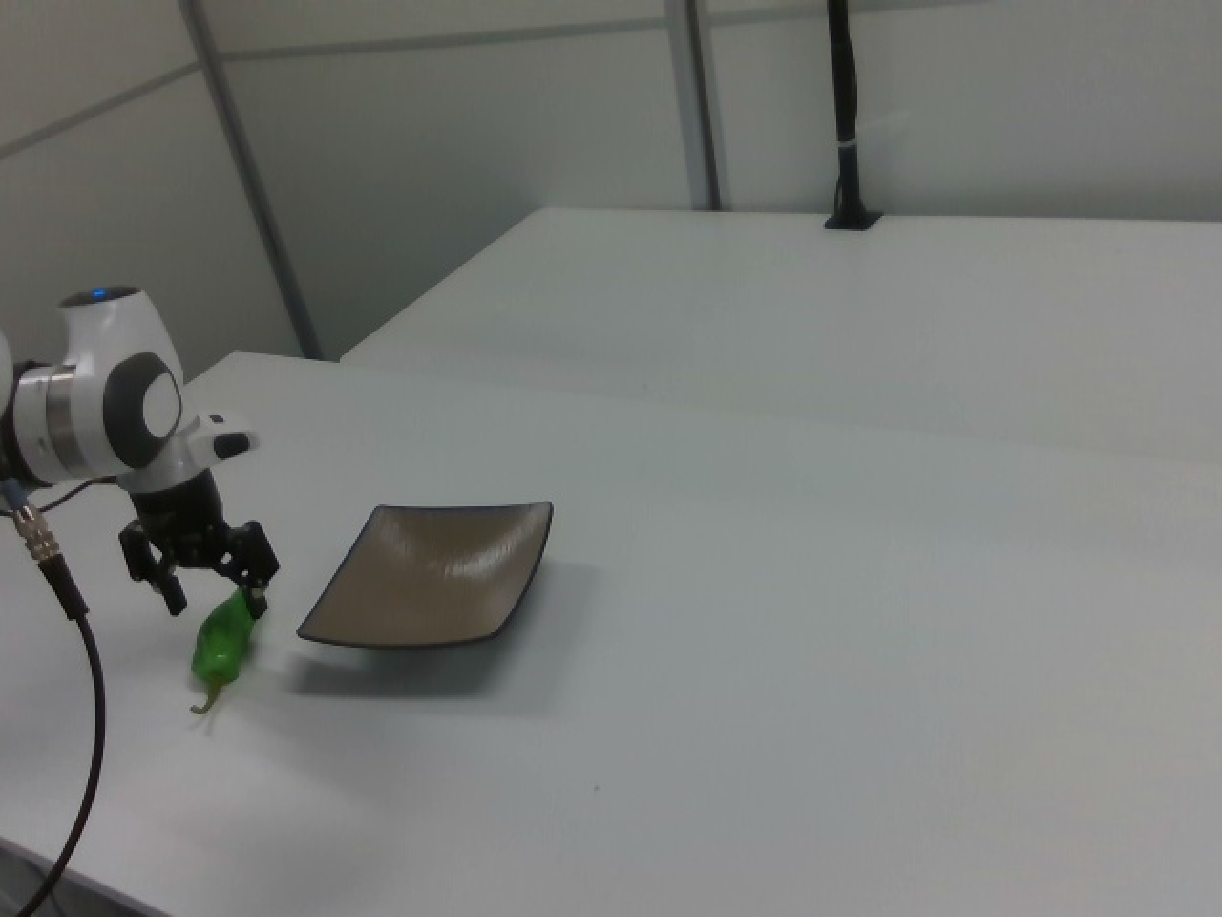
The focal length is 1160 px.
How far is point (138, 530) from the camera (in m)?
1.138
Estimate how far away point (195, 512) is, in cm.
108.7
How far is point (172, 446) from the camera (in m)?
1.045
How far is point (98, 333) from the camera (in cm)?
96.3
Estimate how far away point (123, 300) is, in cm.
98.6
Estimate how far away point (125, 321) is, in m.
0.982
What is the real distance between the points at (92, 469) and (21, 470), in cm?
5.4
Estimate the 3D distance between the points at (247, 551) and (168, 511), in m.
0.081
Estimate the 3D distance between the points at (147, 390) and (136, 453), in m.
0.052
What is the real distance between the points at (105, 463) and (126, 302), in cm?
14.5
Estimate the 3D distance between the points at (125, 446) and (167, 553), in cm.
21.7
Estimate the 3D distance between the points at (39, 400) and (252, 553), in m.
0.259
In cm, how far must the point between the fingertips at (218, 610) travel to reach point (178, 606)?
4.4
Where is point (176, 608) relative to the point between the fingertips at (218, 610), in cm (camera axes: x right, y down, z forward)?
-4.4, -0.2, 0.3
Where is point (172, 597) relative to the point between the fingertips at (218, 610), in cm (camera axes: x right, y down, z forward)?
-4.6, -1.4, -0.3
